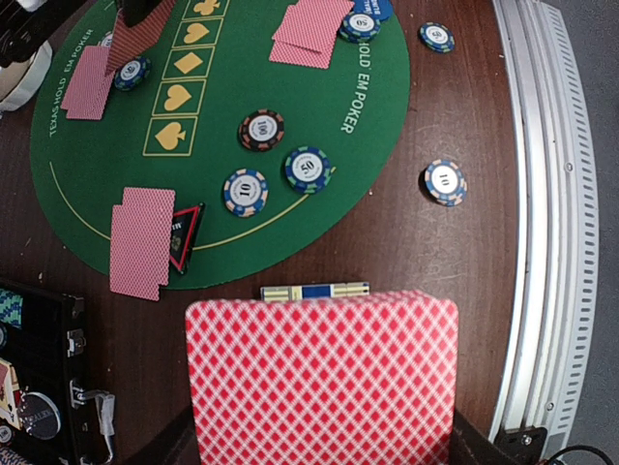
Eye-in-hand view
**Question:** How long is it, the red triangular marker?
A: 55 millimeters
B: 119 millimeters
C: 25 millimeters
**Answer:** A

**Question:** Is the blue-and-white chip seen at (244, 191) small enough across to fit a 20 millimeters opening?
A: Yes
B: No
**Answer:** B

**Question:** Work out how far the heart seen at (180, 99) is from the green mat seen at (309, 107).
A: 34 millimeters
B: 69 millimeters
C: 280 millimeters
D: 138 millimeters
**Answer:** D

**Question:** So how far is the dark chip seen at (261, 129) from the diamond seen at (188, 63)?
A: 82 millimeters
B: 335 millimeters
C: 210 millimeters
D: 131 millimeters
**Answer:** D

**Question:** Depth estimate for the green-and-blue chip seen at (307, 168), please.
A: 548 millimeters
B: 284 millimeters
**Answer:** B

